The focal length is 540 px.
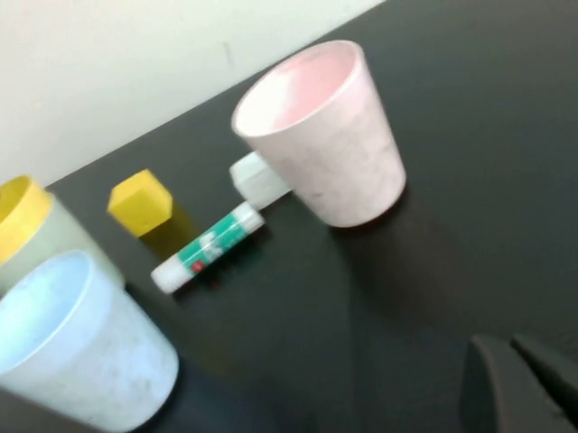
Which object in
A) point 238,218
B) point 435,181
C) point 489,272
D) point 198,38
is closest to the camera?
point 489,272

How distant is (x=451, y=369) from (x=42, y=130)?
1.923ft

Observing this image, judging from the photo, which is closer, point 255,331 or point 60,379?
point 60,379

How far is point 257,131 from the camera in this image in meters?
0.284

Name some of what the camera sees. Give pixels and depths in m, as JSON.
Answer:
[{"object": "pink cup", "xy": [321, 135], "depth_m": 0.238}]

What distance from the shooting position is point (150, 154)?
543mm

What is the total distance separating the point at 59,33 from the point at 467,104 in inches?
17.54

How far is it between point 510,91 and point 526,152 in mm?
49

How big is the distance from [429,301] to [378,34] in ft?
0.834

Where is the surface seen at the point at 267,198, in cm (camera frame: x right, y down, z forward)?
(-0.9, -1.5, 34.3)

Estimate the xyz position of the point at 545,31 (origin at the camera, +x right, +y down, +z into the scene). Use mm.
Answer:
(147, -107, 305)

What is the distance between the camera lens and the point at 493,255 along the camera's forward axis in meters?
0.226

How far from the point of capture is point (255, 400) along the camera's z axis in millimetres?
246

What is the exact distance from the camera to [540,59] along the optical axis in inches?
11.45

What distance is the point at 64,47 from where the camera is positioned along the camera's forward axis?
578 millimetres

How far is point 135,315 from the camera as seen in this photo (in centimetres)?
26.3

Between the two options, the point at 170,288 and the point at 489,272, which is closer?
the point at 489,272

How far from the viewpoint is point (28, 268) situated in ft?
1.090
